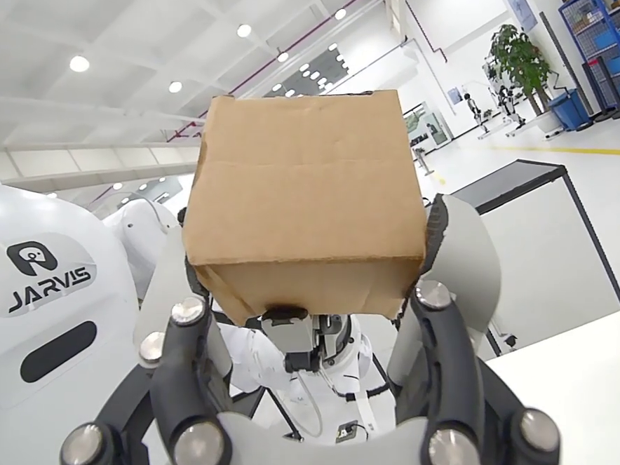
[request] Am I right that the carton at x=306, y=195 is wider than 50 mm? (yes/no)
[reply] yes
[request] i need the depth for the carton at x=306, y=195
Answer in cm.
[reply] about 10.8 cm
